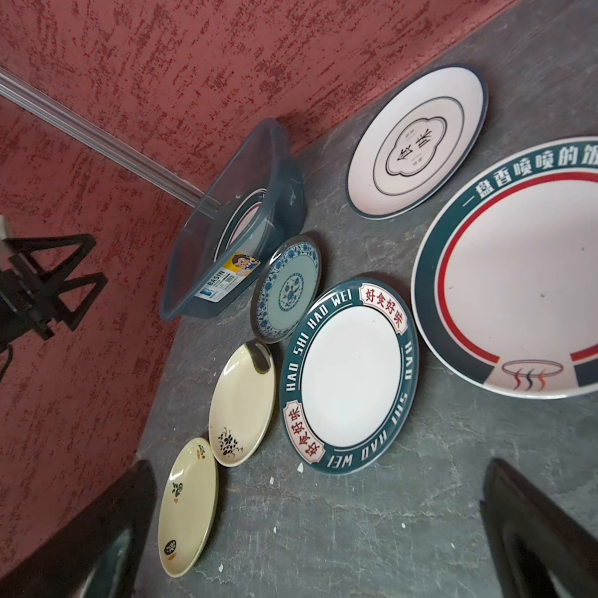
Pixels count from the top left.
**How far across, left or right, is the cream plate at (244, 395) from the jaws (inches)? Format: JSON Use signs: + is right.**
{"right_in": -4}

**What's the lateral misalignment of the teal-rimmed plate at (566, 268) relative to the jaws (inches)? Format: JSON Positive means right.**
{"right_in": 7}

